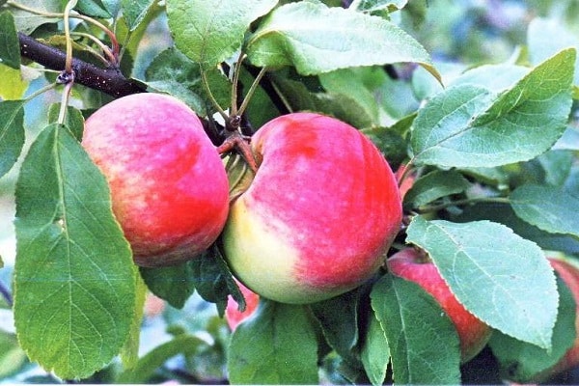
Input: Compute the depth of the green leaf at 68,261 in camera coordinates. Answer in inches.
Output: That's 17.0 in.
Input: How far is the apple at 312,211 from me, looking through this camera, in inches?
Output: It's roughly 18.0 in from the lens.
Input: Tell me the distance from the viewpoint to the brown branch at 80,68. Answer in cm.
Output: It's about 47.6 cm away.
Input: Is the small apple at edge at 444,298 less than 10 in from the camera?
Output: No.
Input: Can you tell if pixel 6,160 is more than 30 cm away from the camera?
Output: Yes.
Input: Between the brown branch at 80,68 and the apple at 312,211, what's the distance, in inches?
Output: 4.2 in or so.
